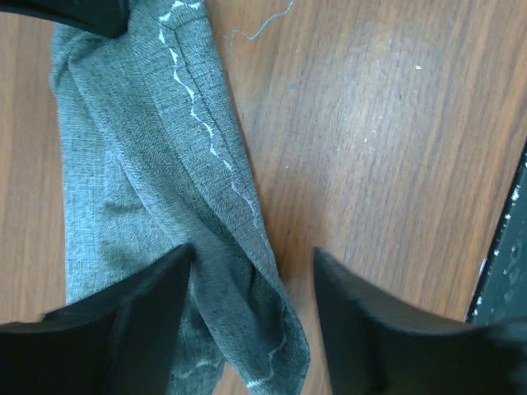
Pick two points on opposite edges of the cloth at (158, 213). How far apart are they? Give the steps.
Real size ≈ 11.7 cm
Edge pixels: (65, 242), (254, 185)
Size in the image = sqrt((254 - 65)^2 + (242 - 185)^2) = 197 px
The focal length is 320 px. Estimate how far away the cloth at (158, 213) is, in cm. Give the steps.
Distance = focal length * real size / size in the image = 320 * 11.7 / 197 = 19.0 cm
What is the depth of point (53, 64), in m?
0.176
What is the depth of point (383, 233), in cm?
19.5
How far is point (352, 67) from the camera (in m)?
0.182
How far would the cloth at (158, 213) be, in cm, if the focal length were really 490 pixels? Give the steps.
Distance = focal length * real size / size in the image = 490 * 11.7 / 197 = 29.1 cm
